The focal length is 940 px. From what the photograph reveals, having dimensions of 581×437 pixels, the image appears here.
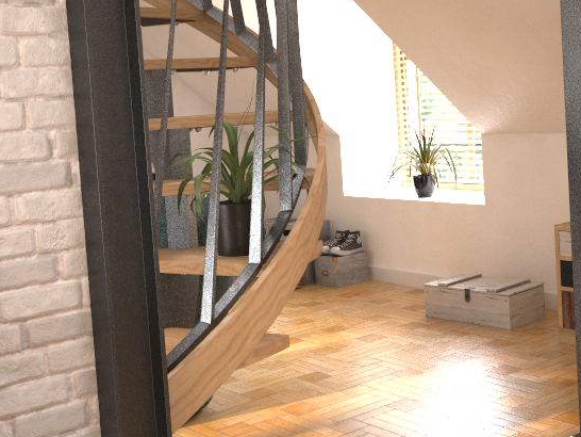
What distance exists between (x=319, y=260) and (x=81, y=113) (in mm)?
4835

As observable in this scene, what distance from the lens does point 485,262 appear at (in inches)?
242

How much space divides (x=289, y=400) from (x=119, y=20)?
255 cm

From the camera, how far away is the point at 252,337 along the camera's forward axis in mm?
2774

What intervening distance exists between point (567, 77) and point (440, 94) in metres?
3.85

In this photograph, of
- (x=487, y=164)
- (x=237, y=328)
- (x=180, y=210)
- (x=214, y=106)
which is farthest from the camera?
(x=214, y=106)

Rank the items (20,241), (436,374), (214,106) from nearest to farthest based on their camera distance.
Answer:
(20,241), (436,374), (214,106)

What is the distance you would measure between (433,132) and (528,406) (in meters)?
3.07

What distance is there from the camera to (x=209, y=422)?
4222mm

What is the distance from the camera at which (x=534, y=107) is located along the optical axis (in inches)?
212

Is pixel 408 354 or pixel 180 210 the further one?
pixel 408 354

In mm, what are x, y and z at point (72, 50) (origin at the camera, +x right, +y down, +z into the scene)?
(-505, -392, 2230)

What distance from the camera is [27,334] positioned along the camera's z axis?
7.33ft

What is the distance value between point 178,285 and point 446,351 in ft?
7.17

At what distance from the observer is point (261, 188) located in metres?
2.88

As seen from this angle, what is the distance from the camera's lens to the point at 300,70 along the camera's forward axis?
10.7 feet

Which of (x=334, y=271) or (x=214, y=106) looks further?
(x=214, y=106)

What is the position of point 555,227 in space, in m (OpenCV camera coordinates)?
(1.40, 0.05, 4.90)

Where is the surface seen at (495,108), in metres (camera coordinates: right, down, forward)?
(1.24, -0.67, 5.63)

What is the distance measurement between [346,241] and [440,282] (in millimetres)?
1394

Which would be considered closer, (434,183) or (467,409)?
(467,409)

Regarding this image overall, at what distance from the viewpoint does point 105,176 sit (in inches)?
89.6

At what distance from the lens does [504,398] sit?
4190mm
